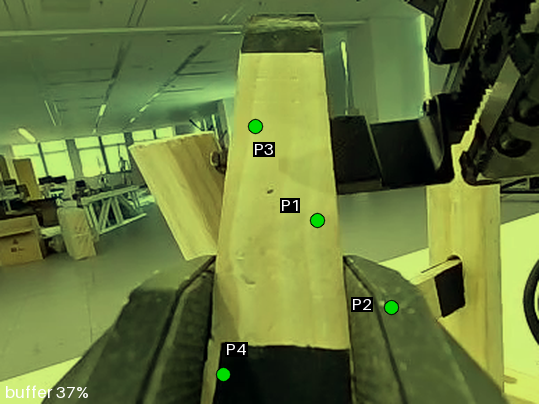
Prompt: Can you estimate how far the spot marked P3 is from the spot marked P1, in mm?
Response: 30

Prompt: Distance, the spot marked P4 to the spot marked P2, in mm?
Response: 34

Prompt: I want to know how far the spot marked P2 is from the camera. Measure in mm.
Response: 67

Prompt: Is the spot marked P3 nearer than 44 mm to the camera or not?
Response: no

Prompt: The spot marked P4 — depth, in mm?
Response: 77

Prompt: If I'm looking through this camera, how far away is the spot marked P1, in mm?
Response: 94

